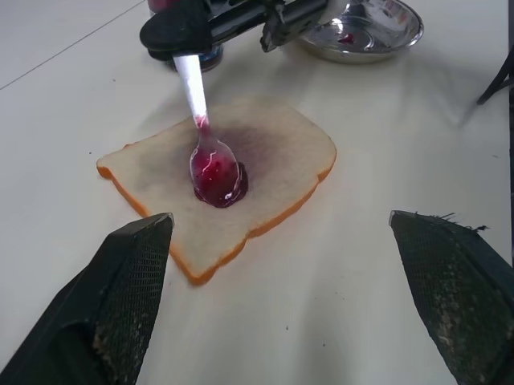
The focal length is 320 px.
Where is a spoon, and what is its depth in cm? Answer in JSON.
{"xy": [214, 172], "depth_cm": 17.7}
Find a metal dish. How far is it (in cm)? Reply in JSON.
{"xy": [372, 30], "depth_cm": 32.2}
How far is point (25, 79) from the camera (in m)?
0.264
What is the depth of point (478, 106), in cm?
25.9
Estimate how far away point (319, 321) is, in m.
0.153
